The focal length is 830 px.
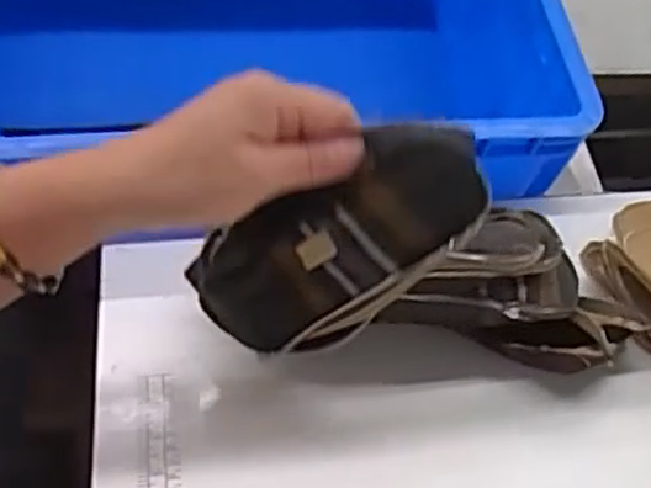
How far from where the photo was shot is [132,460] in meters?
0.445

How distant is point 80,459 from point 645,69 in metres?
0.785

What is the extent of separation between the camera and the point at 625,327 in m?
0.512

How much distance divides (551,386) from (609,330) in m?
0.050

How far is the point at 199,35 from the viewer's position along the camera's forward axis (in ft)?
2.908

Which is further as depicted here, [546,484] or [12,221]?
[546,484]

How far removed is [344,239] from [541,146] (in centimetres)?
28.1

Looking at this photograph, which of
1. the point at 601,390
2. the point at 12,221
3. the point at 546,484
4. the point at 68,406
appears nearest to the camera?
the point at 12,221

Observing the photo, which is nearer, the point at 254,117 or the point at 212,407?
the point at 254,117

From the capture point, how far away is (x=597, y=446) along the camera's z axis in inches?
18.52

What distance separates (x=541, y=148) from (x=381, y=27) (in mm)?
352

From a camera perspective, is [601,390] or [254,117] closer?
[254,117]

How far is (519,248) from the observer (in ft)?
1.563

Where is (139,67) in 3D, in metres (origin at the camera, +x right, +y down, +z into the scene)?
(-0.194, -0.184, 0.889)

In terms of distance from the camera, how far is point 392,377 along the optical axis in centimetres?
51.0

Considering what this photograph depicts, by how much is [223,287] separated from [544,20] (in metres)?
0.388

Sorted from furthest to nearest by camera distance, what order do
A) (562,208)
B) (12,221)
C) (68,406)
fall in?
1. (68,406)
2. (562,208)
3. (12,221)

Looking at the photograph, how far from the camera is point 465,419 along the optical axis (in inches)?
19.06

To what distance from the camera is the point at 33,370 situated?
97.7 centimetres

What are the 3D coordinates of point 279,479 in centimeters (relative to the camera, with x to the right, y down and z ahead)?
(-2.5, 12.8, 44.4)

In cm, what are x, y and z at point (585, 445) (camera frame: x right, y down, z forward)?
(15.0, 11.7, 47.0)

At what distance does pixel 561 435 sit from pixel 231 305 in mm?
207

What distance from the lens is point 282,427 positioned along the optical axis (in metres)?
0.474
